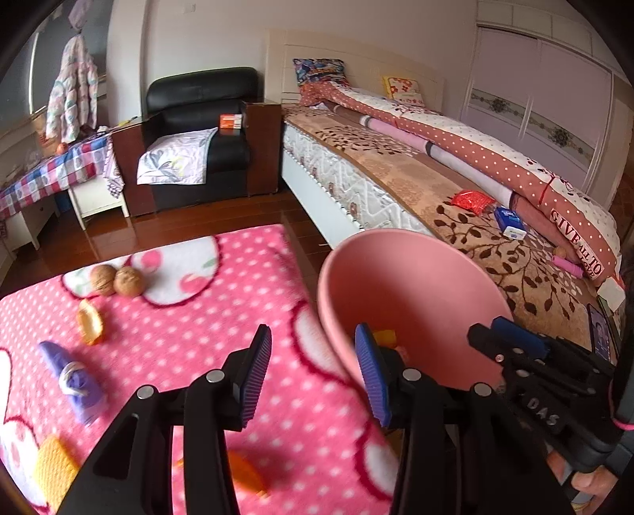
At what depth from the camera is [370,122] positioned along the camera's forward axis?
0.907 metres

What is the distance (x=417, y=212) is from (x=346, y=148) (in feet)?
1.171

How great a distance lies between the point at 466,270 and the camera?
0.277m

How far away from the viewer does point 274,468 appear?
0.128 m

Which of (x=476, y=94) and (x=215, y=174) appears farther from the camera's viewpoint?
(x=476, y=94)

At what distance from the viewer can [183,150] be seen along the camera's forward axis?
0.981m

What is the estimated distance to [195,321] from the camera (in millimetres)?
209

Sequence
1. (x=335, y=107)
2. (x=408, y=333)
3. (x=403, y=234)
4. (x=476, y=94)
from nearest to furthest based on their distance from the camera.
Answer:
(x=403, y=234) → (x=408, y=333) → (x=335, y=107) → (x=476, y=94)

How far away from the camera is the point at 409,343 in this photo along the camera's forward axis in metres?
0.381

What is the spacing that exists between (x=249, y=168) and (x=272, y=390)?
1.255 m

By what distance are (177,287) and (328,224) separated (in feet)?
2.423

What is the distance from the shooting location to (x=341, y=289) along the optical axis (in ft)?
0.866

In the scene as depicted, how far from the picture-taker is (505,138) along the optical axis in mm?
1738

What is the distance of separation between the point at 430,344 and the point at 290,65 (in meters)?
1.850

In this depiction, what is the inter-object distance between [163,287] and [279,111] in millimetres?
1151

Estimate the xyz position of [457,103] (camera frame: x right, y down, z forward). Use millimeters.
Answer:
(1631, -1900, 1958)

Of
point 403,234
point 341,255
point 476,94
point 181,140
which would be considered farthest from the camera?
point 476,94

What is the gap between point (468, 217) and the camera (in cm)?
40.3

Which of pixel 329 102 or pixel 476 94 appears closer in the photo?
pixel 329 102

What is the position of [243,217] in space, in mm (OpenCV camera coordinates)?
(-372, -264, 1201)

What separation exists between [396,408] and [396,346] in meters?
0.360

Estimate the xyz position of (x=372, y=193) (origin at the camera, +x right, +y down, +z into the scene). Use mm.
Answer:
(151, -201, 618)

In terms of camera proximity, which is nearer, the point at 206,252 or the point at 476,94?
the point at 206,252
